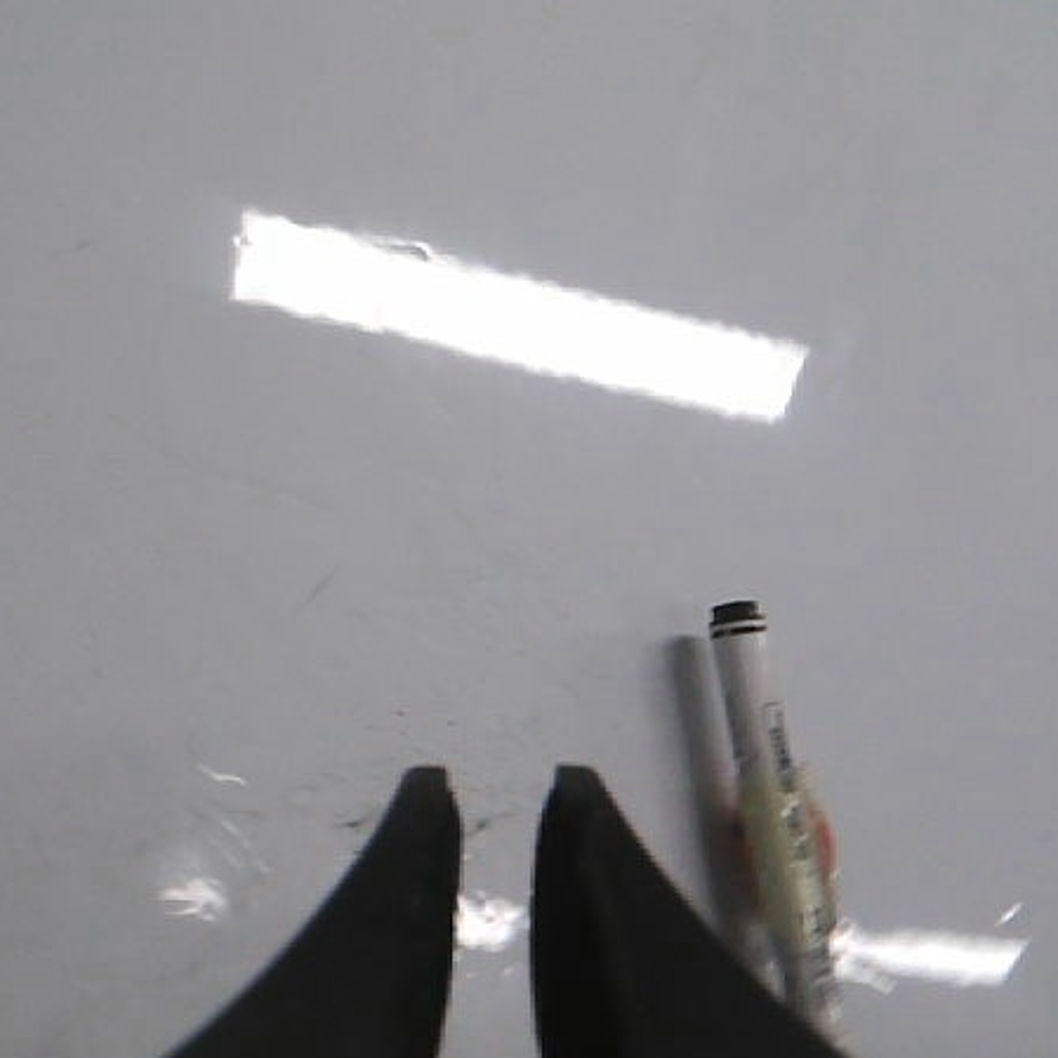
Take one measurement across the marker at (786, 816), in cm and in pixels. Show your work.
Actual size: about 1.9 cm
Endpoints: (742, 827), (813, 810)
Size in pixels = sqrt((813 - 742)^2 + (827 - 810)^2) = 73 px
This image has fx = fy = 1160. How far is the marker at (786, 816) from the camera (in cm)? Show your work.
Distance = focal length * actual size / size in pixels = 1160 * 1.9 / 73 = 30.2 cm
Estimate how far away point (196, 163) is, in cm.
29.5
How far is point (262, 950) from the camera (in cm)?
26.6
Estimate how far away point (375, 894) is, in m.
0.09
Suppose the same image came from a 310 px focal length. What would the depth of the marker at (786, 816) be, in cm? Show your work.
Distance = focal length * actual size / size in pixels = 310 * 1.9 / 73 = 8.1 cm
